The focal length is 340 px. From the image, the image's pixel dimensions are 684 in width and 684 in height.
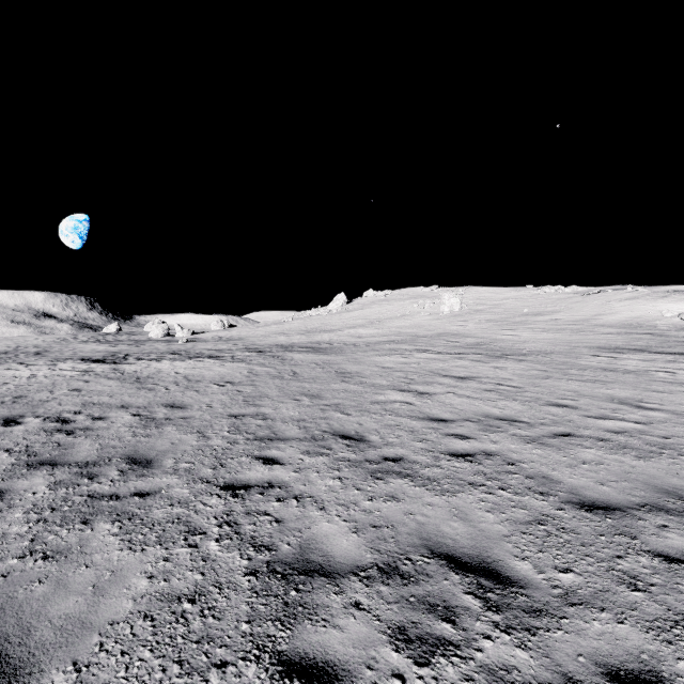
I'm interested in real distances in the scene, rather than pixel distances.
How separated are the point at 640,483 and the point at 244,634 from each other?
614 centimetres

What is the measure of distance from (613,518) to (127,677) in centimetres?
550

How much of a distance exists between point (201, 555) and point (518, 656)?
10.4 feet

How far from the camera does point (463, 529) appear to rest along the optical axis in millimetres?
4262

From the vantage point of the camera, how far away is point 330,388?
12477mm

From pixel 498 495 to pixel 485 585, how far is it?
6.40 ft

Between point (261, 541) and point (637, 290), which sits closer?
point (261, 541)

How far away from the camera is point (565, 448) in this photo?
6.85 metres

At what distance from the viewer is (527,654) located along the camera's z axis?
8.75 ft

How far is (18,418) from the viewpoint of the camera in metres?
9.23

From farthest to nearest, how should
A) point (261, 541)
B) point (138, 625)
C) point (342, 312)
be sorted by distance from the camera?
point (342, 312) > point (261, 541) > point (138, 625)

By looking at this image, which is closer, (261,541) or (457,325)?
(261,541)

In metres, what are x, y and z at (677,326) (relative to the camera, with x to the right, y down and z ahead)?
(24.06, -1.11, 24.56)

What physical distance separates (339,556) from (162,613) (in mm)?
1736

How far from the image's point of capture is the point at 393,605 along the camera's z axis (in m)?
3.13

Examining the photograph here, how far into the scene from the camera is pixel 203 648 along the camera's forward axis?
2715 mm

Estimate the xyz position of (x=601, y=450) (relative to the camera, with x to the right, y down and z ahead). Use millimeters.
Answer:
(5103, 2136, 6734)

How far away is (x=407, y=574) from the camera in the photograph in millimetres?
3518

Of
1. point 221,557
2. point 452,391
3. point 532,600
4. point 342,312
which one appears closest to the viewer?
point 532,600

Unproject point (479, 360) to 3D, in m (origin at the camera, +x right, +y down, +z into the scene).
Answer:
(7.01, 0.96, 17.47)

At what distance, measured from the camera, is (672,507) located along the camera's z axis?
476cm

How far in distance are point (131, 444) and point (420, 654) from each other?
271 inches

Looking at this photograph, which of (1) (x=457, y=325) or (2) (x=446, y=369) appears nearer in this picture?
(2) (x=446, y=369)
